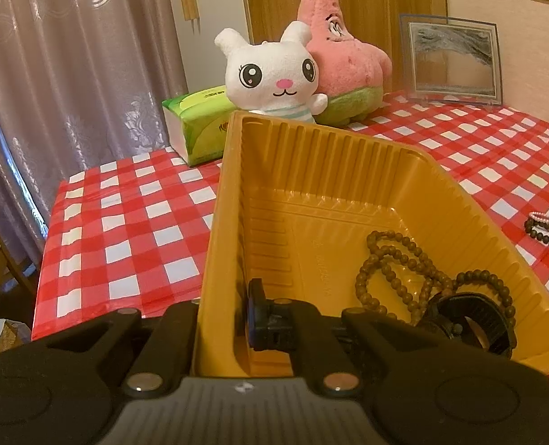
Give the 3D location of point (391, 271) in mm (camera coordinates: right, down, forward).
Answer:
(91, 38, 246)

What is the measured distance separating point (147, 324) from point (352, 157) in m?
0.263

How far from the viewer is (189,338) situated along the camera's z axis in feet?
0.271

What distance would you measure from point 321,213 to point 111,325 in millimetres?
244

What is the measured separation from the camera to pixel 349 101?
47.6cm

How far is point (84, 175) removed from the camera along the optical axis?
472 mm

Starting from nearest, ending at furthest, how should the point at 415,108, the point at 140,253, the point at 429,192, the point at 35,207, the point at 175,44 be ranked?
the point at 429,192
the point at 140,253
the point at 415,108
the point at 175,44
the point at 35,207

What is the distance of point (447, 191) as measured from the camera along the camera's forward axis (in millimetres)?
269

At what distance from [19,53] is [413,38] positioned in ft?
4.412

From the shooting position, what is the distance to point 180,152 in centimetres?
46.9

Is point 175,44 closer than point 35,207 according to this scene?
Yes

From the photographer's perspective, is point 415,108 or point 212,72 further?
point 212,72

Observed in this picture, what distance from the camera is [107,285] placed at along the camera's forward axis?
0.920 feet

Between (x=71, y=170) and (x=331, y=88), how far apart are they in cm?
122.5

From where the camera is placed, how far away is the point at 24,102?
1006 mm

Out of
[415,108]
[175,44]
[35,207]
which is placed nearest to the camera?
[415,108]

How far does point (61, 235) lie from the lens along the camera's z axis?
1.133ft

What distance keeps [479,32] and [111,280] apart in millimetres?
759

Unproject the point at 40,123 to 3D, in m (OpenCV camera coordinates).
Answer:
(-0.947, -0.400, 1.078)

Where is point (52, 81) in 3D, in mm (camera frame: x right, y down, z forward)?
(-861, -549, 1013)

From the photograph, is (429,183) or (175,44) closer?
(429,183)

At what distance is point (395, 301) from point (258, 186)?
0.541 ft

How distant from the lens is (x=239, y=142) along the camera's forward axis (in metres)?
0.237
